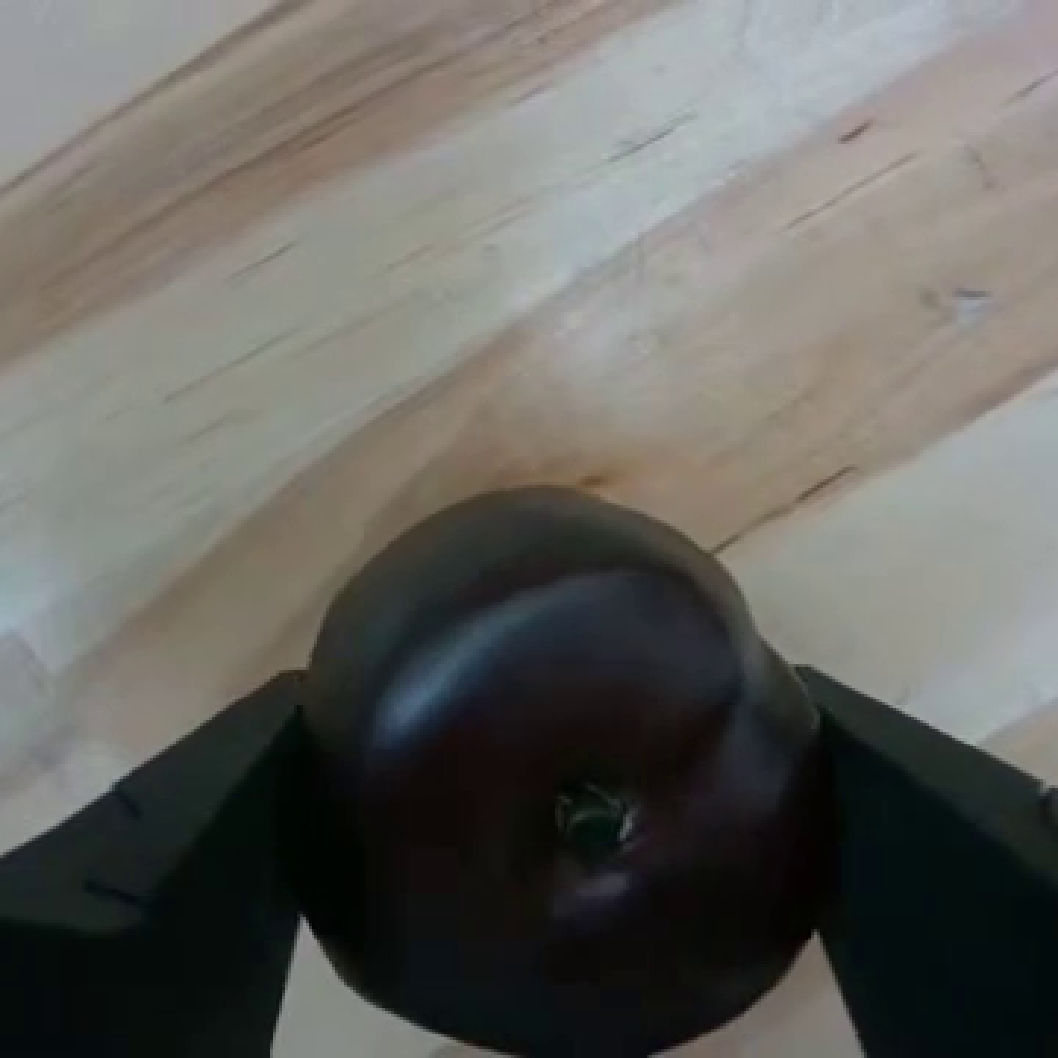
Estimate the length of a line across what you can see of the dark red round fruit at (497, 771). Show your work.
Real size ≈ 4.7 cm
Edge pixels: (307, 771), (824, 771)
Apparent size = 824 - 307 = 517 px
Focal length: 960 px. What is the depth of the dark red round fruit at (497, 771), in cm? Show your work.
Depth = focal length * real size / apparent size = 960 * 4.7 / 517 = 8.7 cm
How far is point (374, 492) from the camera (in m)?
0.12
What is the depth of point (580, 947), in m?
0.08
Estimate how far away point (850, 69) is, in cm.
11.1
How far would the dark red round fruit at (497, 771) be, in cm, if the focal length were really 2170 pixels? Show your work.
Depth = focal length * real size / apparent size = 2170 * 4.7 / 517 = 19.7 cm
